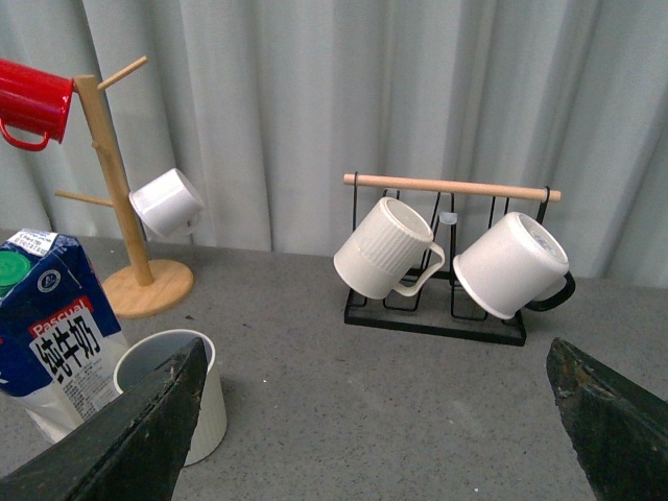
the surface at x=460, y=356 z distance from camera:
489 millimetres
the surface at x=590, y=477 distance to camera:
85 millimetres
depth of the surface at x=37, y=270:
274 millimetres
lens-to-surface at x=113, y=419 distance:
70 millimetres
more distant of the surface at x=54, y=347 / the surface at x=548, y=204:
the surface at x=548, y=204
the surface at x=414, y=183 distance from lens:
489 millimetres
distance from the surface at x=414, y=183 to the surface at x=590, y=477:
426 millimetres
